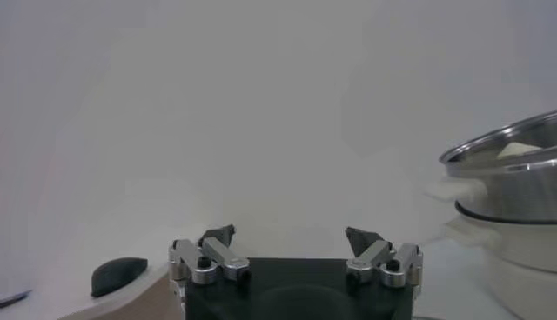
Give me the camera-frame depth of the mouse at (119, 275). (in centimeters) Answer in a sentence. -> The distance between the lens and the mouse at (119, 275) is 45.9 centimeters.
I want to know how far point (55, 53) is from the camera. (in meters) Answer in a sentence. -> Measured from the camera, point (55, 53) is 0.657 meters away.
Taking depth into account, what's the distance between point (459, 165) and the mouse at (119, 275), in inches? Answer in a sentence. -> The segment joining point (459, 165) and the mouse at (119, 275) has a length of 20.7 inches.
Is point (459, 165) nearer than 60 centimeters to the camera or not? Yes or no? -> yes
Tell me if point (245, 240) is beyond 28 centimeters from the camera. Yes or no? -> yes
